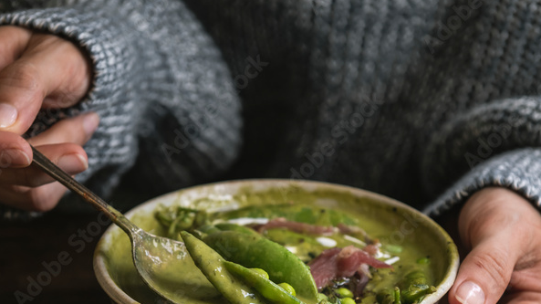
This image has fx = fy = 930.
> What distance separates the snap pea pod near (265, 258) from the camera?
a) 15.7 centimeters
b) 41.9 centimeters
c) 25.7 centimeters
b)
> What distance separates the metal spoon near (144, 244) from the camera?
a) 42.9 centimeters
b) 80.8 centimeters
a)
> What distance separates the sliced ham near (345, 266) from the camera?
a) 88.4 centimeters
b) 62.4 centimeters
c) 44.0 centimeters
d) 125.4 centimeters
c)
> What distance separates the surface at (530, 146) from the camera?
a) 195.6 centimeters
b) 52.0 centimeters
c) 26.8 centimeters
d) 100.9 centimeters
b)
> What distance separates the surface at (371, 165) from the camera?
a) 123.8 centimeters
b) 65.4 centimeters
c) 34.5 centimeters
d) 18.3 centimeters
b)
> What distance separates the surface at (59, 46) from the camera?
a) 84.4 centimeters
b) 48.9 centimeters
b)
